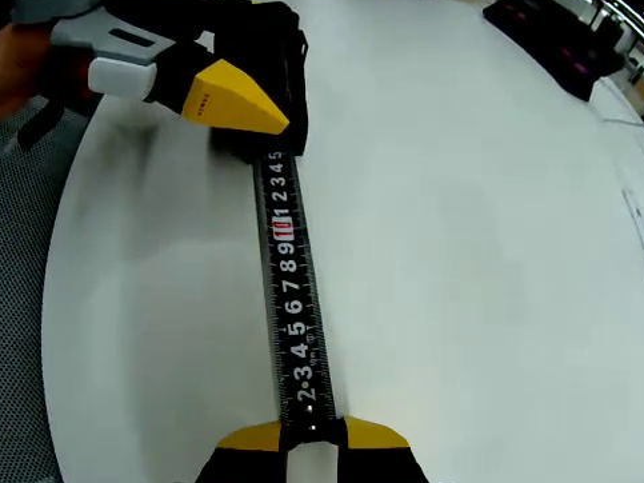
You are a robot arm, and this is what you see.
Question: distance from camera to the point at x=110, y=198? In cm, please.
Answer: 16.5 cm.

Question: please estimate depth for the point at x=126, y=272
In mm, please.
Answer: 143 mm.

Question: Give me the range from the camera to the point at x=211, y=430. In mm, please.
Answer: 111 mm.

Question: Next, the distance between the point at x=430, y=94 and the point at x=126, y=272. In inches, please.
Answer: 10.0 in.

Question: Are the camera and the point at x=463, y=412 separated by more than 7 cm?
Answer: Yes.

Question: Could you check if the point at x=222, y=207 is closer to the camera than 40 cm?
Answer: Yes.

